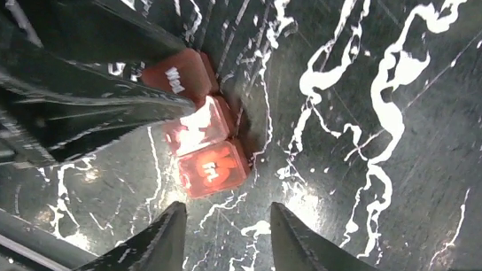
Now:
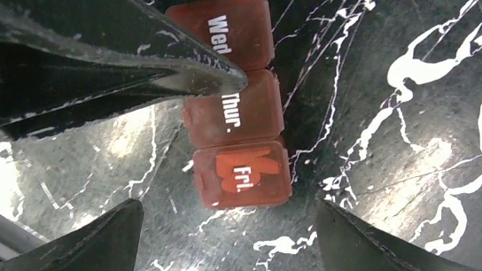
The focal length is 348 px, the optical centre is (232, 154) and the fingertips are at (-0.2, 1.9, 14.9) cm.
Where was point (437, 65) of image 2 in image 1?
[331, 72]
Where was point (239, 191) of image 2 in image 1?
[211, 181]
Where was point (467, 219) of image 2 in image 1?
[391, 180]
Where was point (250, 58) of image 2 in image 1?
[196, 91]
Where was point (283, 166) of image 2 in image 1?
[238, 159]
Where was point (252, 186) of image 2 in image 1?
[218, 176]
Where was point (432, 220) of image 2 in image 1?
[365, 187]
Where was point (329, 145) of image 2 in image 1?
[274, 145]
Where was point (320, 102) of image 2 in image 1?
[259, 115]
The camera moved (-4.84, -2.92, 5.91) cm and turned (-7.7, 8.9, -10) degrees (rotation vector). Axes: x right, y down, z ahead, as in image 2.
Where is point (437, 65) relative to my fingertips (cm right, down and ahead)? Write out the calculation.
Match in image 1: (331, 72)
Lens distortion: small
Corrected for the turn = (331, 72) rotated by (7.7, -8.9, 10) degrees = (294, 39)
Shift in x = 294 - 437 = -143 px
Pixels from centre = 294 - 232 = 62 px
Depth = (focal length * move right - pixels from centre * move ahead) / shift = (348 * (-4.84) - 62 * 5.91) / (-143) = (-1684.32 - 366.42) / (-143) = -2050.74 / (-143) = 14.3 cm
Right of the camera = (x - centre x) * depth / focal length = (437 - 232) * 14.3 / 348 = 8.4 cm
Down from the camera = (y - centre y) * depth / focal length = (65 - 154) * 14.3 / 348 = -3.7 cm
Offset = (right, down, depth) - fingertips = (8.4, -3.7, 14.3) - (-0.2, 1.9, 14.9) = (8.6, -5.6, -0.6) cm
Would the fingertips close on that exact spot? no
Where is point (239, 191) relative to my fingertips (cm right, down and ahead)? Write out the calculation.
Match in image 1: (211, 181)
Lens distortion: small
Corrected for the turn = (211, 181) rotated by (7.7, -8.9, 10) degrees = (156, 125)
Shift in x = 156 - 239 = -83 px
Pixels from centre = 156 - 232 = -76 px
Depth = (focal length * move right - pixels from centre * move ahead) / shift = (348 * (-4.84) - (-76) * 5.91) / (-83) = (-1684.32 - (-449.16)) / (-83) = -1235.16 / (-83) = 14.9 cm
Right of the camera = (x - centre x) * depth / focal length = (239 - 232) * 14.9 / 348 = 0.3 cm
Down from the camera = (y - centre y) * depth / focal length = (191 - 154) * 14.9 / 348 = 1.6 cm
Offset = (right, down, depth) - fingertips = (0.3, 1.6, 14.9) - (-0.2, 1.9, 14.9) = (0.5, -0.3, 0.0) cm
Would the fingertips close on that exact spot? yes
